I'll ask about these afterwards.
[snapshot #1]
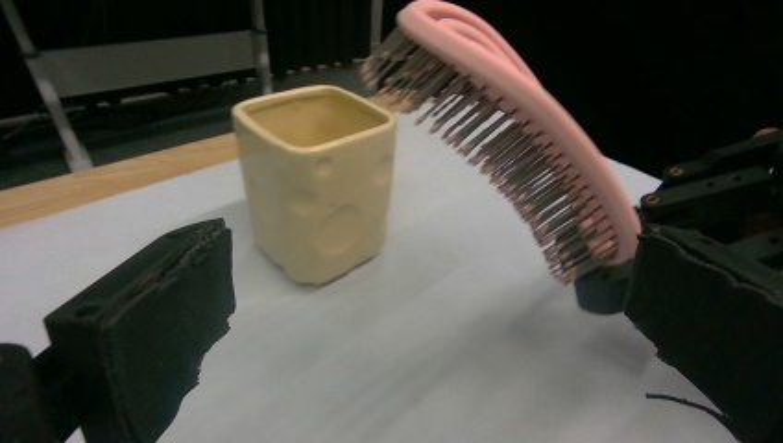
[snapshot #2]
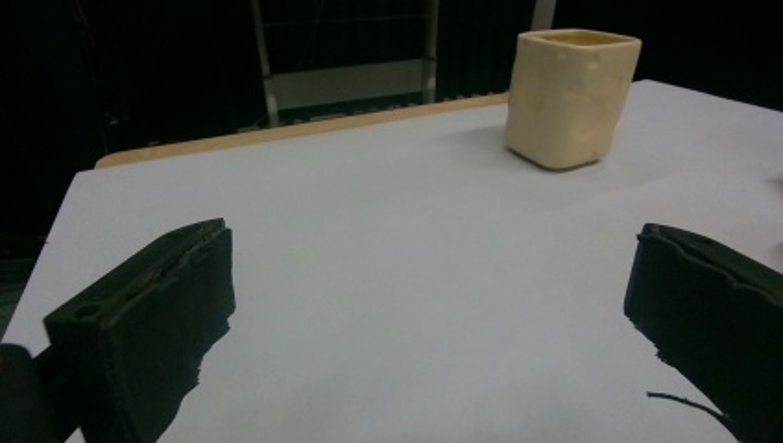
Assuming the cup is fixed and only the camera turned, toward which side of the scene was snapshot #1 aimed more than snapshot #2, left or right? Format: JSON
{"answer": "right"}
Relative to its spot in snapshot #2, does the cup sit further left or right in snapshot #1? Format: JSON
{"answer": "left"}
